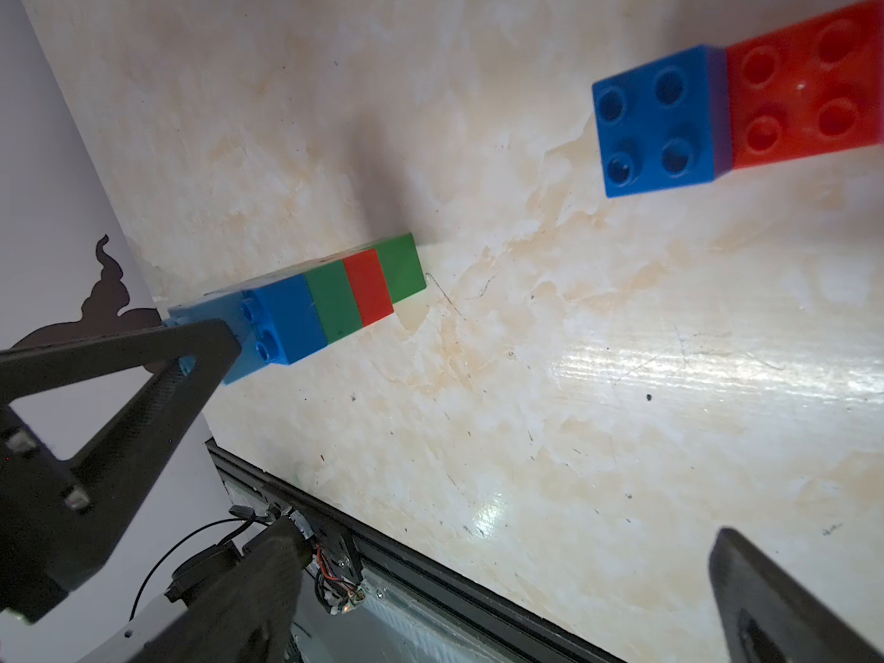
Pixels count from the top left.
[request] If this image had been mistakenly mirrored left-to-right, on which side of the blue brick at <658, 123> would the red brick at <804, 98> appear, right or left?
[A] right [B] left
[reply] B
[request] Suppose the red brick at <804, 98> stays put and the blue brick at <658, 123> gets nudged away from it. Seen from the camera, does the blue brick at <658, 123> slide right or left?
[A] right [B] left
[reply] B
